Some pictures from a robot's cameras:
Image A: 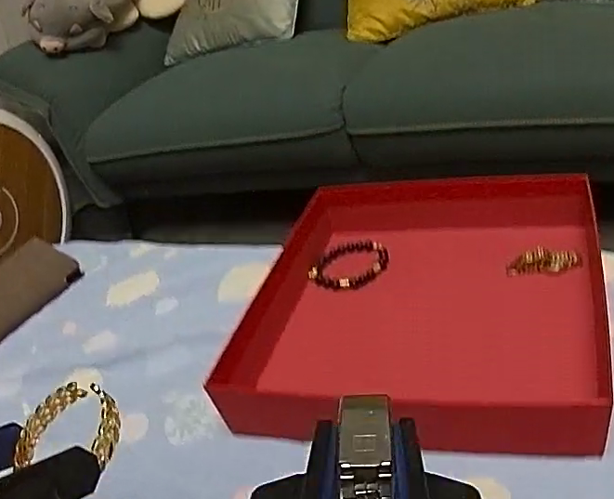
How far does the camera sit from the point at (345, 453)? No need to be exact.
The point at (345, 453) lies at roughly 4 in from the camera.
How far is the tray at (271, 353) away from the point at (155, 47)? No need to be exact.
The Euclidean distance from the tray at (271, 353) to the point at (155, 47) measures 53 in.
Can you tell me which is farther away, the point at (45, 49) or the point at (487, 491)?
When the point at (45, 49) and the point at (487, 491) are compared by camera distance, the farther is the point at (45, 49).
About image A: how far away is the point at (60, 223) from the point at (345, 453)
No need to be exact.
As the crow flies, the point at (345, 453) to the point at (60, 223) is 55 in.
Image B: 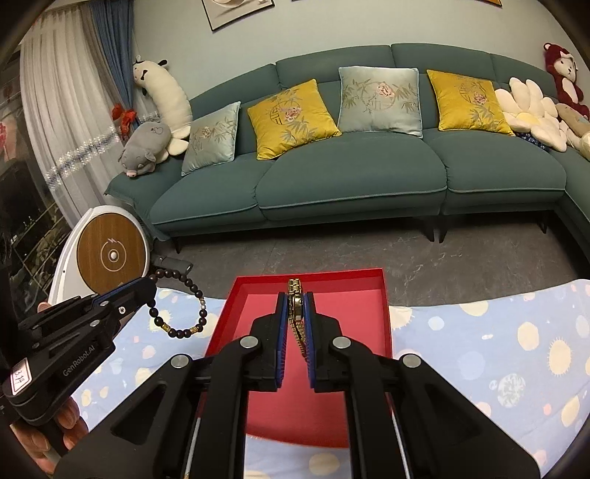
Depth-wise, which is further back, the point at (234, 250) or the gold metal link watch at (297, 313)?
When the point at (234, 250) and the gold metal link watch at (297, 313) are compared by camera distance, the farther is the point at (234, 250).
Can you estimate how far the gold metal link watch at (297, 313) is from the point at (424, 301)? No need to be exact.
The distance of the point at (424, 301) from the gold metal link watch at (297, 313) is about 29 in.
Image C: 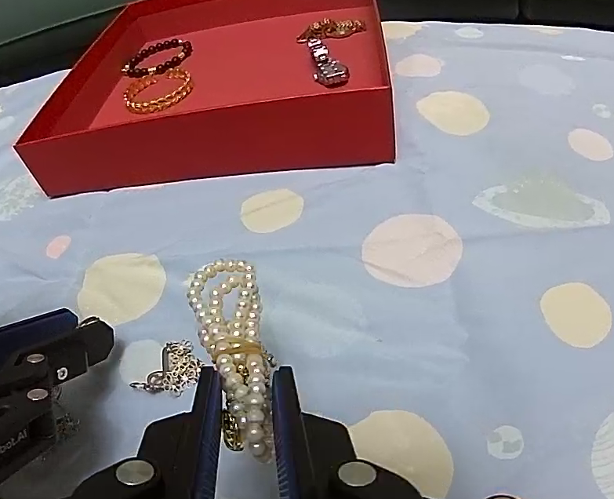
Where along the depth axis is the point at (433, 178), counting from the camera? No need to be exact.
The estimated depth of the point at (433, 178) from the camera is 10 in.
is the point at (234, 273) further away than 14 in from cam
Nope.
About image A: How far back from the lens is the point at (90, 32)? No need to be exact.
The estimated depth of the point at (90, 32) from the camera is 52 in.
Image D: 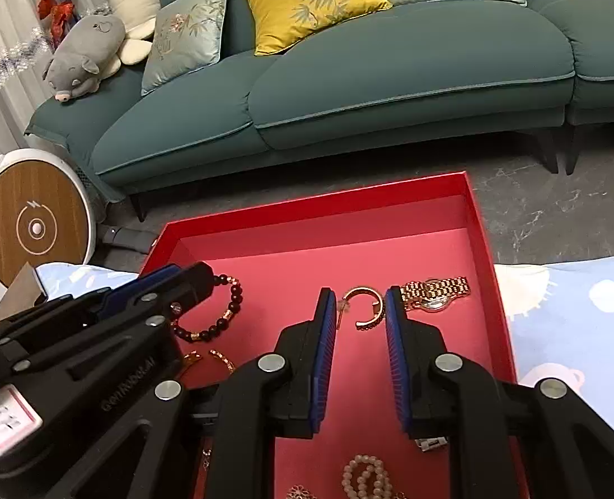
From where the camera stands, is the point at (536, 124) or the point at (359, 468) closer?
Out of the point at (536, 124) and the point at (359, 468), closest to the camera is the point at (359, 468).
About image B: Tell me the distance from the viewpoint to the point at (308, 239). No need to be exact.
Measured from the camera, the point at (308, 239) is 43 in away.
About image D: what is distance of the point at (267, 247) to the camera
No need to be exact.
The camera is separated from the point at (267, 247) by 11 in.
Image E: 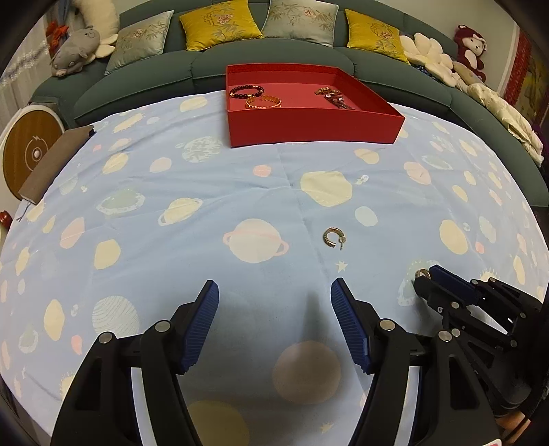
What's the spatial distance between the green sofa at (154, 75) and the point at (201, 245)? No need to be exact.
A straight line from the green sofa at (154, 75) to the point at (201, 245) would be 36 in long.
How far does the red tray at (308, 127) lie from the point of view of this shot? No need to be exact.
Relative to the camera, the red tray at (308, 127) sits at a depth of 9 in.
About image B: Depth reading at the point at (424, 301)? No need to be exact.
The point at (424, 301) lies at roughly 26 in from the camera.
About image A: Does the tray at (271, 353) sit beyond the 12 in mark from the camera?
Yep.
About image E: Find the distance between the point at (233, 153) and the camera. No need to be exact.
The z-distance from the camera to the point at (233, 153) is 9 in.
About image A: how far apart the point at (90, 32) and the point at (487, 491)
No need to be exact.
The distance separating the point at (90, 32) and the point at (487, 491) is roughly 55 in.
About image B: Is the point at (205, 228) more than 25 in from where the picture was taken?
Yep.
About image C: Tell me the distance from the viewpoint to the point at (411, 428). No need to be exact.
From the lens, the point at (411, 428) is about 7 in away.
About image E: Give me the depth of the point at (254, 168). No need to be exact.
The picture puts the point at (254, 168) at a depth of 9 in.
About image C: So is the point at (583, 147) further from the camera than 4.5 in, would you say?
Yep.
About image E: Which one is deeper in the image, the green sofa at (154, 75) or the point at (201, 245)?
Of the two, the point at (201, 245) and the green sofa at (154, 75), the farther is the green sofa at (154, 75).
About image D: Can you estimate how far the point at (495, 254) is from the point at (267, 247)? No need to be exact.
In the real scene, the point at (267, 247) and the point at (495, 254) are separated by 21 in, point to point.
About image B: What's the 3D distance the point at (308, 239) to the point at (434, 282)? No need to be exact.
The distance separating the point at (308, 239) and the point at (434, 282) is roughly 24 in.
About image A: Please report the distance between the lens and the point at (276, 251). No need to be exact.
The camera is separated from the point at (276, 251) by 22 in.
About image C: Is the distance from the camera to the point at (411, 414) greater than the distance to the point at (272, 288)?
Nope.
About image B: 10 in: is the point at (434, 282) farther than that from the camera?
Yep.
